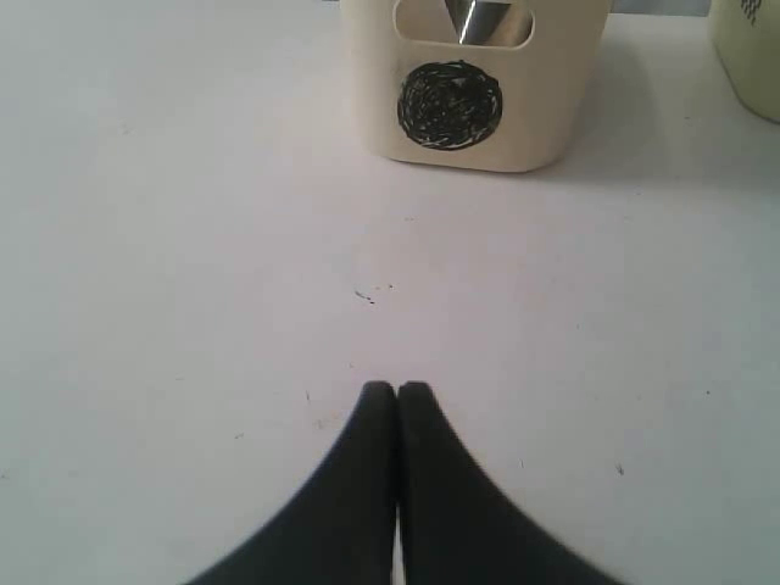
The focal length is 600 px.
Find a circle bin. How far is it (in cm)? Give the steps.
Position in the image: (491, 104)
Opposite edges: (355, 85), (585, 85)
Apparent span = 585 - 355 = 230 px
Actual span: about 14.8 cm
Distance = focal length * actual span / apparent span = 600 * 14.8 / 230 = 38.6 cm
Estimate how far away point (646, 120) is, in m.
0.488
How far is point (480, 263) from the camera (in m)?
0.356
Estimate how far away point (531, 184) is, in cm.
41.7
